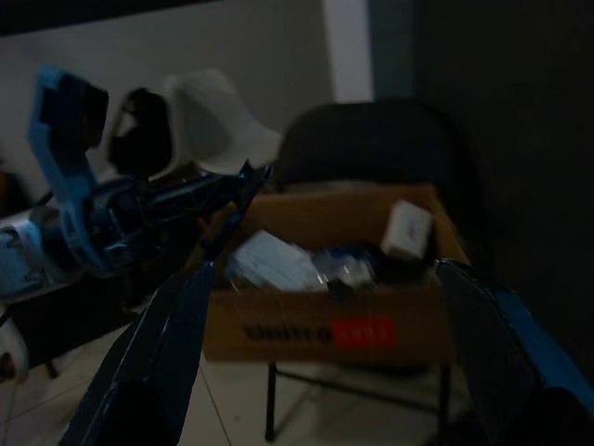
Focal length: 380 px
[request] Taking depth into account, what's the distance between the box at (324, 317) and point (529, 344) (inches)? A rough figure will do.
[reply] About 21 inches
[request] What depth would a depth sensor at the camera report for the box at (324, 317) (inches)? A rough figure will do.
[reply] About 23 inches
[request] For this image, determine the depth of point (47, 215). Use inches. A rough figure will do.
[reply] About 9 inches
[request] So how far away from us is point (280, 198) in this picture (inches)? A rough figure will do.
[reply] About 33 inches
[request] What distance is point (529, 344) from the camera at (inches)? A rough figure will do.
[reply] About 3 inches
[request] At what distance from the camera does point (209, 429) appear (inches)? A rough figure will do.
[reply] About 37 inches
